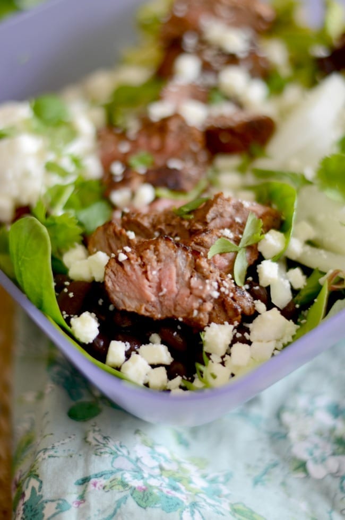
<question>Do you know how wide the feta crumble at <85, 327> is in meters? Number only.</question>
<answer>0.011</answer>
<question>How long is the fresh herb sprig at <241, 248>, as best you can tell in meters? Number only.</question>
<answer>0.025</answer>
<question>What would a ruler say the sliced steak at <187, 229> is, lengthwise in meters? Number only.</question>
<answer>0.072</answer>
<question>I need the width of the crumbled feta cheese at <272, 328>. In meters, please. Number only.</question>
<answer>0.017</answer>
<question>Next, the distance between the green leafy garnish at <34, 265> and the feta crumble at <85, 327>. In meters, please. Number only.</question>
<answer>0.031</answer>
